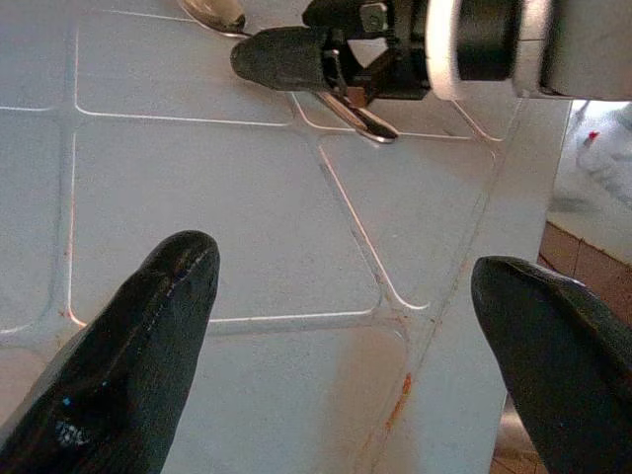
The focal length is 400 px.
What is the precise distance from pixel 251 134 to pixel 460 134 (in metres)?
0.13

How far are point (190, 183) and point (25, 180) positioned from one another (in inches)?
2.50

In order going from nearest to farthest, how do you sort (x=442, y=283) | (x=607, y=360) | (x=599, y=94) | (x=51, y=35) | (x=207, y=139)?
1. (x=607, y=360)
2. (x=599, y=94)
3. (x=442, y=283)
4. (x=207, y=139)
5. (x=51, y=35)

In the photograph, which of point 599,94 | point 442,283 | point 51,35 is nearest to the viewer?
point 599,94

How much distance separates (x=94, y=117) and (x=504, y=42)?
182mm

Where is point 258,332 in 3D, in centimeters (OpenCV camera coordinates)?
(-2.1, 3.3, 13.5)

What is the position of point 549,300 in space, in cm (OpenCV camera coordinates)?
(4.3, 1.2, 7.4)

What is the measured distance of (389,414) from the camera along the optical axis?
0.13 m

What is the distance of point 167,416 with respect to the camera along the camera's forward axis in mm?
71

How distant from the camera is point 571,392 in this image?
6.7 centimetres

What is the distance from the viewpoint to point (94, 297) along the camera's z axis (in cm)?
13.2

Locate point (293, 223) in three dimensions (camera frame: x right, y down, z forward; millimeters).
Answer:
(-11, -5, 170)

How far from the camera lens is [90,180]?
0.535 feet

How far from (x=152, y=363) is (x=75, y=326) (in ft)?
0.26

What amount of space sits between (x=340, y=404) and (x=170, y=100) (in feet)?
0.57

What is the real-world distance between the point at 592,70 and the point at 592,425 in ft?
0.40

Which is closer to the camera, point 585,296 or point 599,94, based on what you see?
point 585,296

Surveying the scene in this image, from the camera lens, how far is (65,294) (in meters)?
0.13

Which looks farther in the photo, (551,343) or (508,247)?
(508,247)

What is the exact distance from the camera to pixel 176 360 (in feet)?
0.24

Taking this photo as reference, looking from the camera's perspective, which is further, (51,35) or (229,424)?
(51,35)

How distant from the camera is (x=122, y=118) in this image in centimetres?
19.2

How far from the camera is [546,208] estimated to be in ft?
0.70
